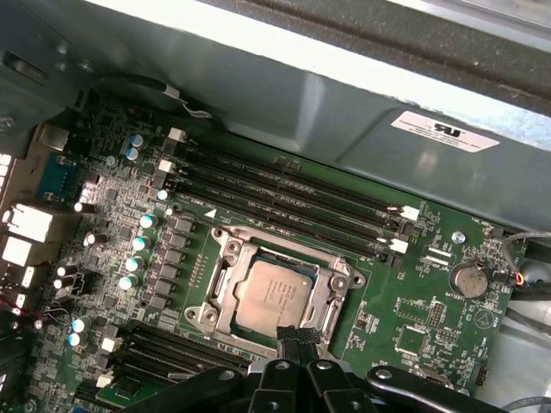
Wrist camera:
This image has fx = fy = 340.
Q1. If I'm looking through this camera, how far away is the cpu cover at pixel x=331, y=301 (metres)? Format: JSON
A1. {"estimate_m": 0.212}

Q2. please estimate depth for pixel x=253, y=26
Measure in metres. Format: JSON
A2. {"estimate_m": 0.071}

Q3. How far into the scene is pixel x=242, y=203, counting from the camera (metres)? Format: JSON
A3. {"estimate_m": 0.219}

